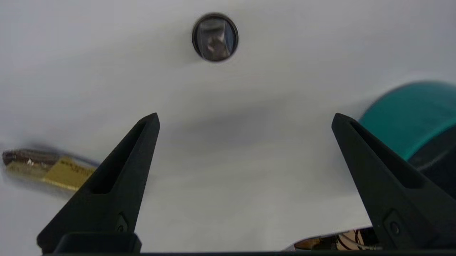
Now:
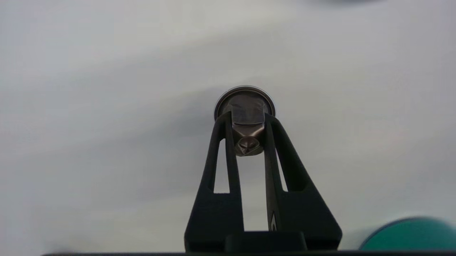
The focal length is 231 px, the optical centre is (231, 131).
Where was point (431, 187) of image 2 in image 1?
[446, 40]
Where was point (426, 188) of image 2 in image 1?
[439, 41]
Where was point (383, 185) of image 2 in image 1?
[389, 39]
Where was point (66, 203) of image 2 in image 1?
[25, 78]
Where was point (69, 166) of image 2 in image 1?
[15, 23]
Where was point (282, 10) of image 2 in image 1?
out of view
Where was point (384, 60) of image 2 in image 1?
out of view
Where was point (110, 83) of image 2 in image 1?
out of view
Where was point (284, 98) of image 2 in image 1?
out of view
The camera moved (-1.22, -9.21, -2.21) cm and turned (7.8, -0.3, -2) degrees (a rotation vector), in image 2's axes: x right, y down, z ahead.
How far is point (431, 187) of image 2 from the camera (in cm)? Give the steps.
Match in image 1: (446, 40)
Lens distortion: small
Corrected for the turn = (446, 40) rotated by (-7.8, 0.3, 2) degrees = (442, 82)
Disparity in y = 82 − 187 = -105 px
Pixels from centre = 82 − 131 = -49 px
Depth = (focal length × move down − pixels from centre × move ahead) ÷ disparity = (231 × (-9.21) − (-49) × (-2.21)) ÷ (-105) = (-2127.51 − 108.29) ÷ (-105) = -2235.8 ÷ (-105) = 21.3 cm
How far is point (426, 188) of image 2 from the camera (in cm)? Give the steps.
Match in image 1: (439, 41)
Lens distortion: small
Corrected for the turn = (439, 41) rotated by (-7.8, 0.3, 2) degrees = (435, 82)
Disparity in y = 82 − 188 = -106 px
Pixels from centre = 82 − 131 = -49 px
Depth = (focal length × move down − pixels from centre × move ahead) ÷ disparity = (231 × (-9.21) − (-49) × (-2.21)) ÷ (-106) = (-2127.51 − 108.29) ÷ (-106) = -2235.8 ÷ (-106) = 21.1 cm
